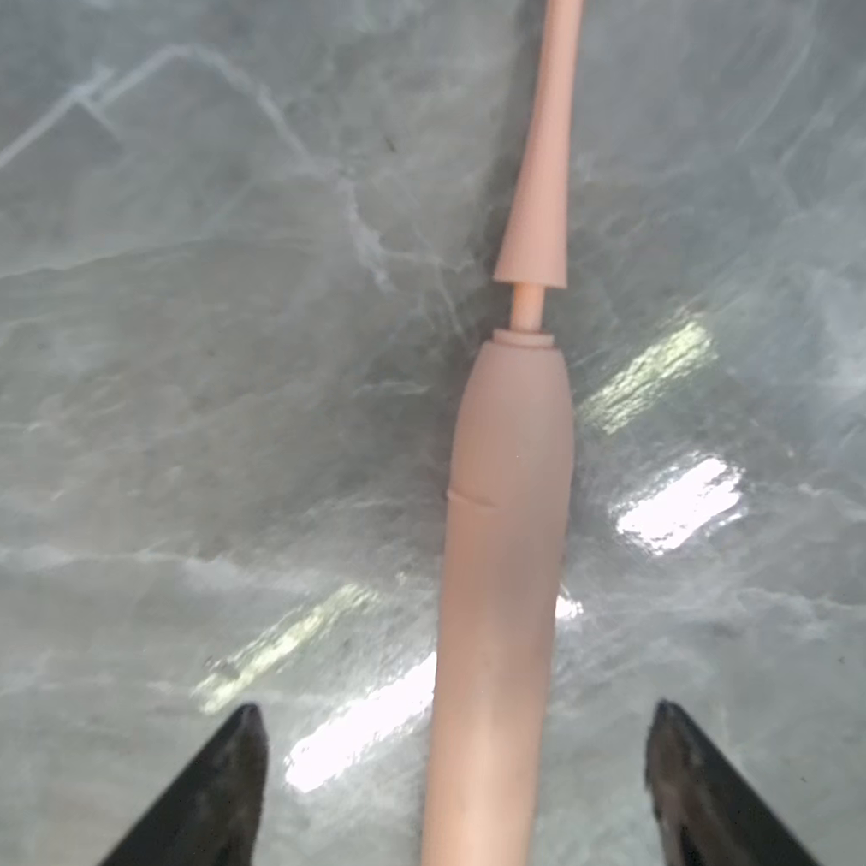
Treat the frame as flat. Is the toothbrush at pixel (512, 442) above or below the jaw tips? Above.
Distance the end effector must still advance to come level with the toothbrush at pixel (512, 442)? Approx. 0.028 m.
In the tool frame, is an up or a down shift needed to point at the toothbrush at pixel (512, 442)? Up.
